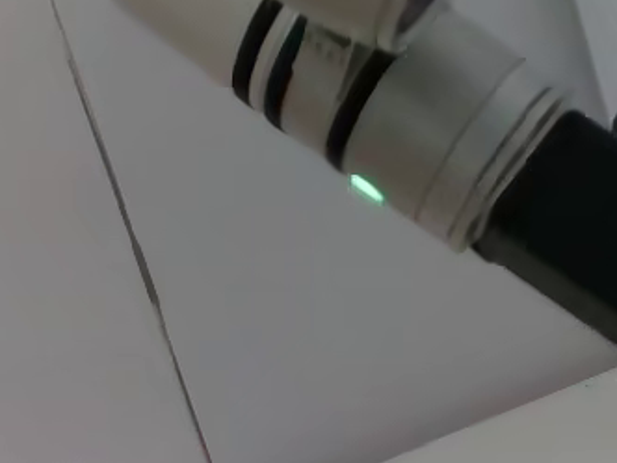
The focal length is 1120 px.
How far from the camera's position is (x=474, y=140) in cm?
34.0

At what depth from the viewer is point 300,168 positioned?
0.860m

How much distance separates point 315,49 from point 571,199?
0.294ft

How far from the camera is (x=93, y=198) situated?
2.682 ft

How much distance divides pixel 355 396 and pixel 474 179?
0.560 metres

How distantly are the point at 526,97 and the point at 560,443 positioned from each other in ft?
1.716

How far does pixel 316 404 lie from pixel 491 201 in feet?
1.811

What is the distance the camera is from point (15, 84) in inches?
31.40

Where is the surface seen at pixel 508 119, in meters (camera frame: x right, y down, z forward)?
(0.060, -0.034, 0.340)

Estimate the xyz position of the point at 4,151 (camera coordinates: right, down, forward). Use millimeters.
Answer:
(-210, -55, 799)

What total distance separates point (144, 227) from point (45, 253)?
0.071 meters

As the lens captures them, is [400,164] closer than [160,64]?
Yes

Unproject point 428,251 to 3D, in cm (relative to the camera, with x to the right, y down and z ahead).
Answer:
(9.5, 1.6, 89.3)

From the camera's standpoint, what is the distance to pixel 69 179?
31.96 inches

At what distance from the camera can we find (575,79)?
92.3 cm

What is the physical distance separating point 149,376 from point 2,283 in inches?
4.87

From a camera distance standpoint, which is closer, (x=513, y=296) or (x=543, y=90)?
(x=543, y=90)

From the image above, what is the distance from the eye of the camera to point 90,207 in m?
0.817

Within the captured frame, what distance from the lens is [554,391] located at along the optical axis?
3.067 feet

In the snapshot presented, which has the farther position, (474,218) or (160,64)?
(160,64)

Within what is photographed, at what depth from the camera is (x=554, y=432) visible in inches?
33.16
